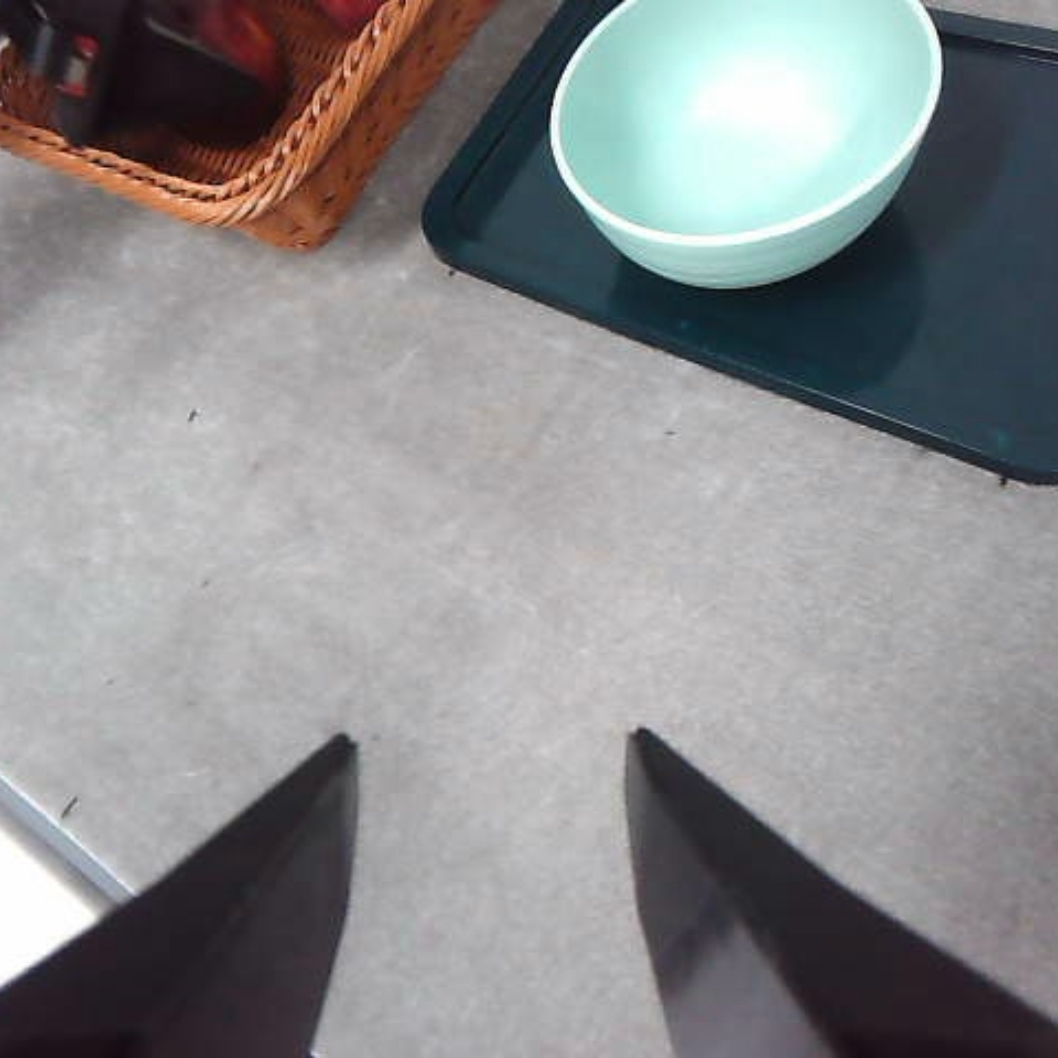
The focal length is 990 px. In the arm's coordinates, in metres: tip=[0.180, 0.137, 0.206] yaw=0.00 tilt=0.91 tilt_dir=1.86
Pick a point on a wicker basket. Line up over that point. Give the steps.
Wicker basket: pixel (285, 188)
Going straight down, the gripper lands at: (716, 929)
Offset right in the image ~ -0.122 m
Offset up in the image ~ 0.251 m
Image right, in the arm's axes = (cos(yaw), sin(yaw)) = (cos(0.00), sin(0.00)) = (1.000, 0.000)
Image up, in the arm's axes = (-sin(yaw), cos(yaw)) = (0.000, 1.000)
Move = offset right * image right + offset up * image up = -0.122 * (1.000, 0.000) + 0.251 * (0.000, 1.000) = (-0.122, 0.251) m
Goal = tip + move = (0.180, 0.137) + (-0.122, 0.251) = (0.058, 0.388) m
Distance to move = sqrt((-0.122)**2 + 0.251**2) = 0.279 m
Lined up before moving (within 0.02 m)? 0.279 >= 0.02, so no
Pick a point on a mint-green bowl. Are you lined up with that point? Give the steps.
Mint-green bowl: pixel (737, 137)
Going straight down, the gripper lands at: (716, 929)
Offset right in the image ~ 0.038 m
Offset up in the image ~ 0.271 m
Image right, in the arm's axes = (cos(yaw), sin(yaw)) = (cos(0.00), sin(0.00)) = (1.000, 0.000)
Image up, in the arm's axes = (-sin(yaw), cos(yaw)) = (0.000, 1.000)
Move = offset right * image right + offset up * image up = 0.038 * (1.000, 0.000) + 0.271 * (0.000, 1.000) = (0.038, 0.271) m
Goal = tip + move = (0.180, 0.137) + (0.038, 0.271) = (0.218, 0.408) m
Distance to move = sqrt(0.038**2 + 0.271**2) = 0.274 m
Lined up (within 0.02 m)? 0.274 >= 0.02, so no
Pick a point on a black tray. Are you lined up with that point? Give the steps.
Black tray: pixel (995, 325)
Going straight down, the gripper lands at: (716, 929)
Offset right in the image ~ 0.108 m
Offset up in the image ~ 0.178 m
Image right, in the arm's axes = (cos(yaw), sin(yaw)) = (cos(0.00), sin(0.00)) = (1.000, 0.000)
Image up, in the arm's axes = (-sin(yaw), cos(yaw)) = (0.000, 1.000)
Move = offset right * image right + offset up * image up = 0.108 * (1.000, 0.000) + 0.178 * (0.000, 1.000) = (0.108, 0.178) m
Goal = tip + move = (0.180, 0.137) + (0.108, 0.178) = (0.288, 0.315) m
Distance to move = sqrt(0.108**2 + 0.178**2) = 0.208 m
Lined up (within 0.02 m)? 0.208 >= 0.02, so no
